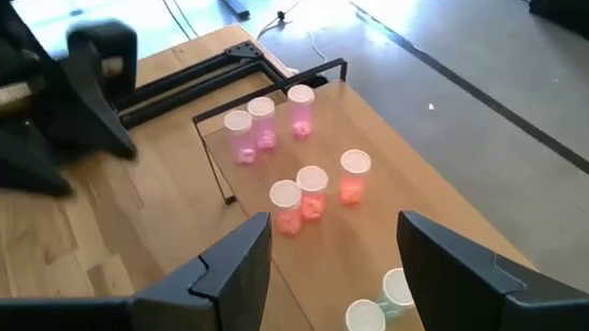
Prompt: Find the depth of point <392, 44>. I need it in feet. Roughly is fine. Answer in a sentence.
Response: The range from the camera to point <392, 44> is 7 ft.

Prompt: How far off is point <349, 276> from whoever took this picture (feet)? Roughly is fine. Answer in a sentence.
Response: In this image, the depth of point <349, 276> is roughly 1 ft.

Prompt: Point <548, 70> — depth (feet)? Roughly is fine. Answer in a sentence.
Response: By my estimate, point <548, 70> is 6 ft from the camera.

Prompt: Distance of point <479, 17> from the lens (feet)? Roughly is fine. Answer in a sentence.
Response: The camera sees point <479, 17> at a depth of 7 ft.

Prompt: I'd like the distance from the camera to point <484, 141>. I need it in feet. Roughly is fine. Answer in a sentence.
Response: Point <484, 141> appears at a camera distance of 5 ft.

